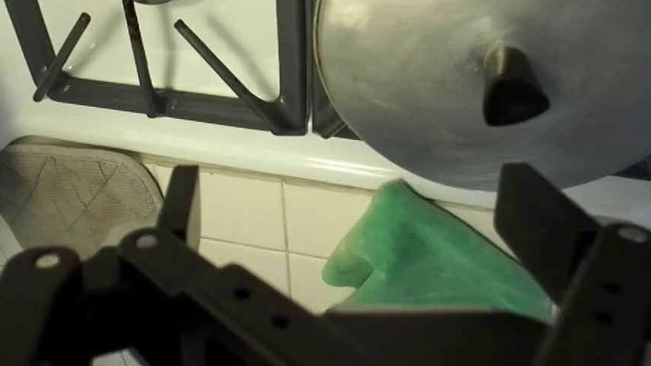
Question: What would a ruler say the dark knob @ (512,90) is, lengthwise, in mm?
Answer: My estimate is 29mm.

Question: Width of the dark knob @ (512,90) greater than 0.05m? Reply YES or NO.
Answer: NO.

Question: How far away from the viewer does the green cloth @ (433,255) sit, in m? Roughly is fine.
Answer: Roughly 0.41m from the viewpoint.

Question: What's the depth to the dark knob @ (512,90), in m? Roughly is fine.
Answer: Roughly 0.20m.

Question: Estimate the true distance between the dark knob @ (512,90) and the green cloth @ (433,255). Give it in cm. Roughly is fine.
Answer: 24cm

